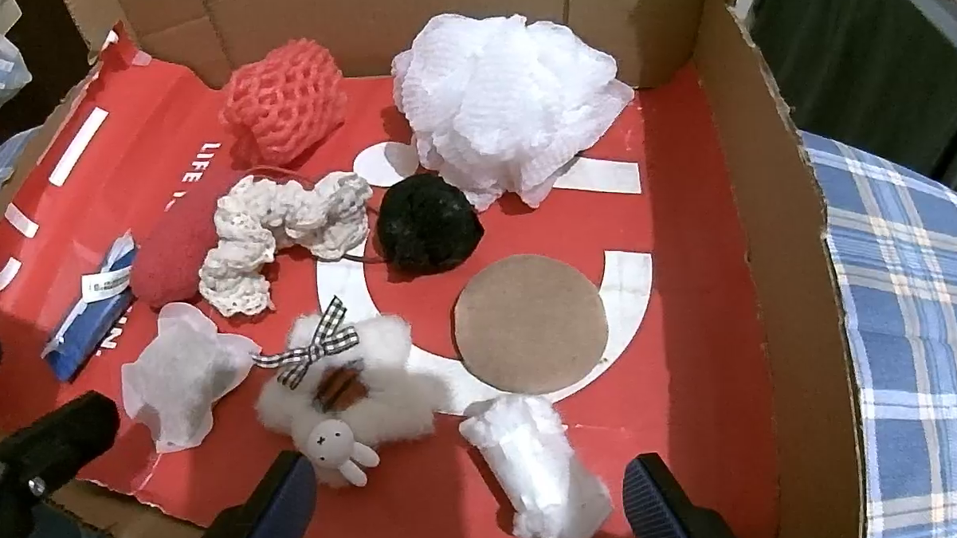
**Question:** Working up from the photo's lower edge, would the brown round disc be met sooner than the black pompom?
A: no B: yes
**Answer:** B

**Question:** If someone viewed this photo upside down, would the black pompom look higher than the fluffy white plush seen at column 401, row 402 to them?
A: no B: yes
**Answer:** A

